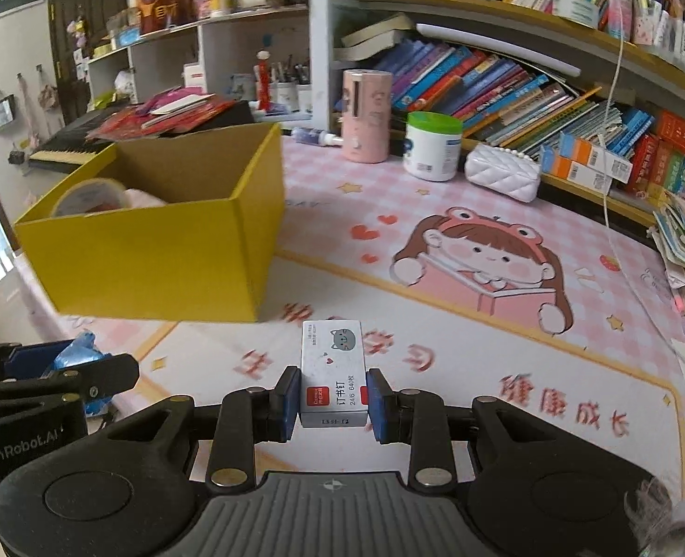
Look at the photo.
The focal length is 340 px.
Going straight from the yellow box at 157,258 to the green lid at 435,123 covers 44.1 cm.
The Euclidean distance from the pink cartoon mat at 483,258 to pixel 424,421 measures 34.8 cm.
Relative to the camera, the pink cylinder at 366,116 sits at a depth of 54.4 cm.
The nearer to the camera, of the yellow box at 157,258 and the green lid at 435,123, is the yellow box.
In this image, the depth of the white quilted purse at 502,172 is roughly 49.5 cm.
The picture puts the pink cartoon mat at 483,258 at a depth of 38.8 cm.
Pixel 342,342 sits 15.1 cm from the camera.
